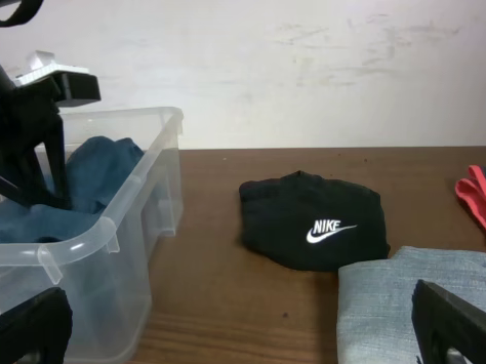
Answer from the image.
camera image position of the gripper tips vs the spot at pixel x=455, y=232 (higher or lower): lower
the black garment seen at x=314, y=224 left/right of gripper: right
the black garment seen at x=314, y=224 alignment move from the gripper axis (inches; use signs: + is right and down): (3.5, 4.5)
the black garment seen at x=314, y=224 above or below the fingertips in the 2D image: above
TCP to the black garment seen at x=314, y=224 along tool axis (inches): 9.1
